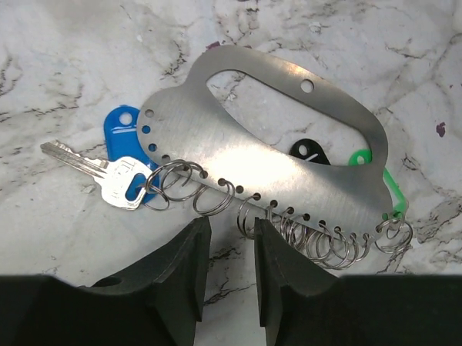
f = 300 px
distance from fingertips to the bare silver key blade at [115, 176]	0.062 metres
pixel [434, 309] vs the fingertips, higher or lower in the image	lower
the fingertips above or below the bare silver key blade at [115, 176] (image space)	below
